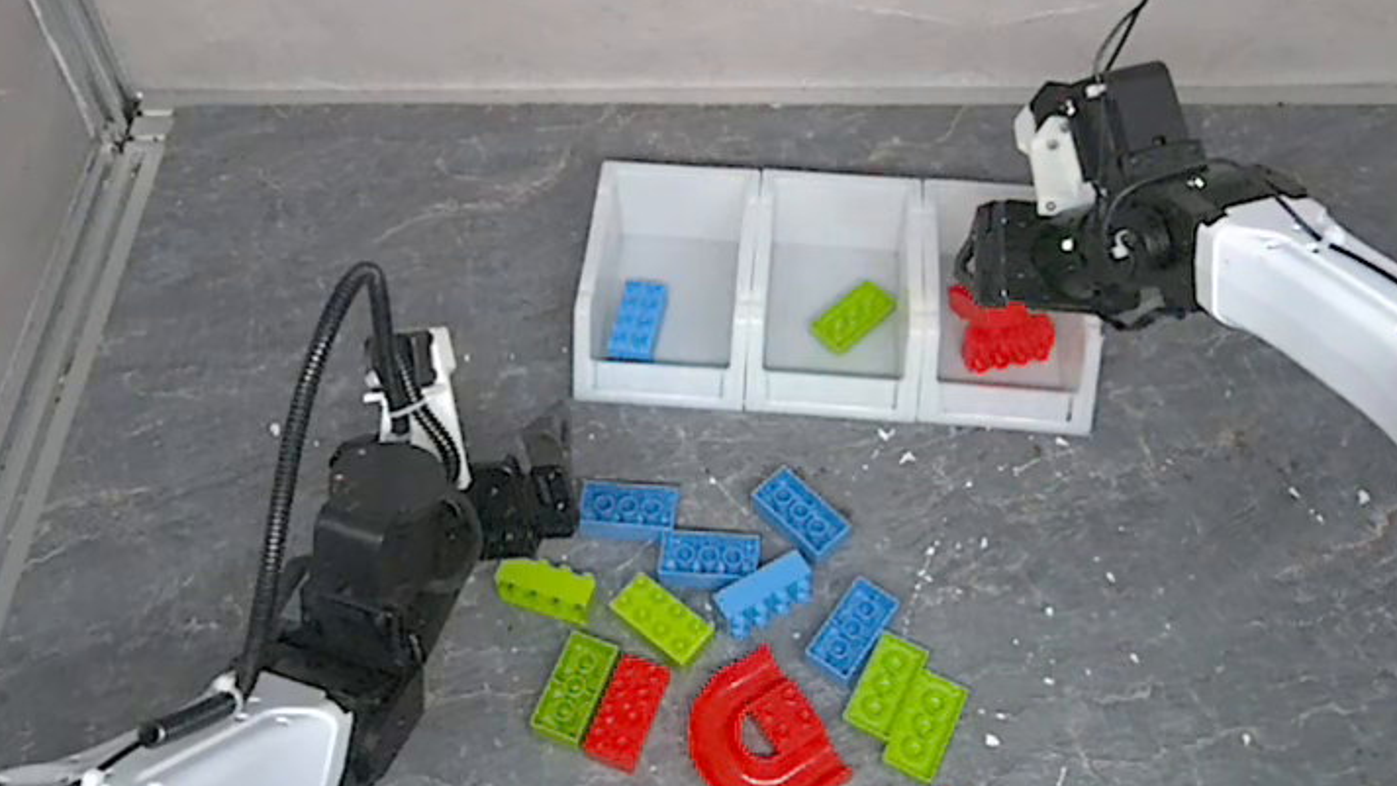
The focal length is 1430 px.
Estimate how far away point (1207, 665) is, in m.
0.91
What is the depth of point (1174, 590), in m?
0.95
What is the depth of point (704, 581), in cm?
93.9
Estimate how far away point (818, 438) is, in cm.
102.5
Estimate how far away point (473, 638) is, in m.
0.93
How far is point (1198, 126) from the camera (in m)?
1.22
